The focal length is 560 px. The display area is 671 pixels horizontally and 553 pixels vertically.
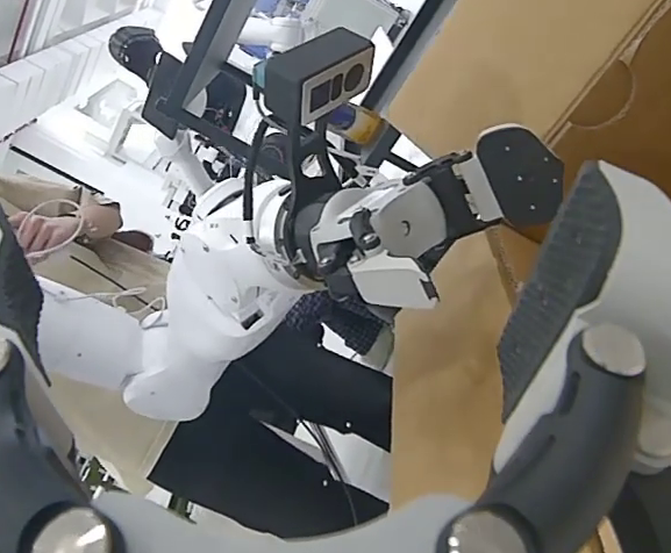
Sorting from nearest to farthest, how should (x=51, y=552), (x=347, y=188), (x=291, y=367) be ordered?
(x=51, y=552)
(x=347, y=188)
(x=291, y=367)

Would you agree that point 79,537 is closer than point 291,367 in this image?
Yes

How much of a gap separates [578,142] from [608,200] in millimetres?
345

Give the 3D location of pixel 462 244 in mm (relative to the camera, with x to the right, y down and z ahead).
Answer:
(95, -18, 438)

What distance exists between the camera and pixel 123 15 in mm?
5467

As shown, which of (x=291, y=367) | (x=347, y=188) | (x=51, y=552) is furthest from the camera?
(x=291, y=367)

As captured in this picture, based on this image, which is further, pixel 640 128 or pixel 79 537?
pixel 640 128

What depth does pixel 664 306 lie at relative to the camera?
0.080 m

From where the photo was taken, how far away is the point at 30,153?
505.1 centimetres

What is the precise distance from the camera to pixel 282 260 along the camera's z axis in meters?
0.388

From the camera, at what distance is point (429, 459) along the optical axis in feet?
1.174

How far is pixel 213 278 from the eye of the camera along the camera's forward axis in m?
0.446

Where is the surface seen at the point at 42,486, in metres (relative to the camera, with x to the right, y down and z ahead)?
(-0.033, 0.024, 0.069)

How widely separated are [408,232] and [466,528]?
26.9cm

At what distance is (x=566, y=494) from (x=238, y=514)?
1.113 meters

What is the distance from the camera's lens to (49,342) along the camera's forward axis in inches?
23.78

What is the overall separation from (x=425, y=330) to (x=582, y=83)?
20.9cm

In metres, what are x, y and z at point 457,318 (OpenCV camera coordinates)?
(0.080, 0.032, 0.397)

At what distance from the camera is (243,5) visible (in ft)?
2.919

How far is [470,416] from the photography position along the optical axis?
338 millimetres

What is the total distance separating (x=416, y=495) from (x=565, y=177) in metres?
0.233

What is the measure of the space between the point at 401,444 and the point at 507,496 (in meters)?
0.336
